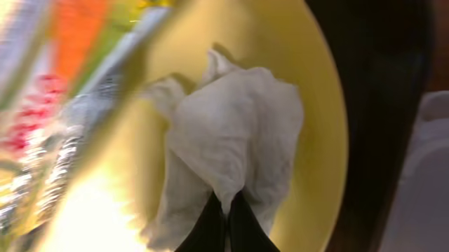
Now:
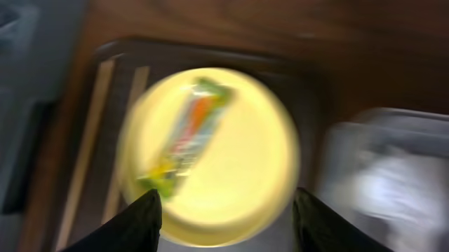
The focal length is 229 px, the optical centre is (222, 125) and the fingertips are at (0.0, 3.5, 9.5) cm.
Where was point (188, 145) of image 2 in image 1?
[48, 130]
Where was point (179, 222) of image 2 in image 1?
out of view
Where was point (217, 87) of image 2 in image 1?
out of view
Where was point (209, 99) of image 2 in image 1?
out of view
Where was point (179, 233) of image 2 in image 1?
out of view
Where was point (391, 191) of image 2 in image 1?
out of view
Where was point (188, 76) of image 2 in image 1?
out of view
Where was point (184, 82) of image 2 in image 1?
out of view
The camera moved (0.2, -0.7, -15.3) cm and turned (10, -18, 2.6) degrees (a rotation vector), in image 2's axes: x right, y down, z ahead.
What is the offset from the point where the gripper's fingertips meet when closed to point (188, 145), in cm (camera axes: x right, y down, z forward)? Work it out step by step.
In image 1: (48, 130)
Lens distortion: small
With the camera's turn undone = (48, 130) rotated by (-10, 18, -2.6) degrees = (141, 172)
Shift in x = 141 - 188 = -47 px
Pixels from centre = 141 - 222 = -81 px
Depth = (focal length * move right - pixels from centre * move ahead) / shift = (229 * 0.2 - (-81) * (-15.3)) / (-47) = (45.8 - 1239.3) / (-47) = -1193.5 / (-47) = 25.4 cm
Right of the camera = (x - centre x) * depth / focal length = (188 - 222) * 25.4 / 229 = -3.8 cm
Down from the camera = (y - centre y) * depth / focal length = (145 - 125) * 25.4 / 229 = 2.2 cm
Offset = (right, down, depth) - fingertips = (-3.8, 2.2, 25.4) - (0.0, 3.5, 9.5) = (-3.8, -1.3, 15.9) cm
Between the fingers? no
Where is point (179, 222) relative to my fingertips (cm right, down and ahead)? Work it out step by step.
In image 1: out of view, so can't triangulate
Estimated depth: about 24.5 cm
Right of the camera: about -4.6 cm
Down from the camera: about 10.6 cm
Offset = (right, down, depth) - fingertips = (-4.6, 10.6, 24.5) - (0.0, 3.5, 9.5) = (-4.6, 7.1, 15.0) cm
Between the fingers? no
